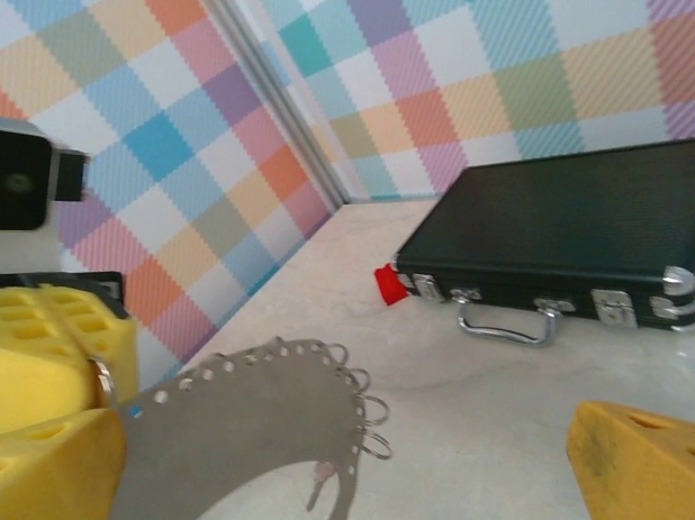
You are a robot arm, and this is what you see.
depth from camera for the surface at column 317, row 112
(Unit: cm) Roughly 84.5 centimeters.
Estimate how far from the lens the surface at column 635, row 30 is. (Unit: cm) Roughly 45.2 centimeters.
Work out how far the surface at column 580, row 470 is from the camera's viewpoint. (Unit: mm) Roughly 89 millimeters.
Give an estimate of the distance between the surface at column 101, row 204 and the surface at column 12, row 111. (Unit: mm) Roughly 166 millimeters.
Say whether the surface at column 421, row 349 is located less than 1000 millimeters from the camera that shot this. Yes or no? Yes.
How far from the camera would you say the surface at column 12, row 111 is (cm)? Roughly 60.5 centimeters.
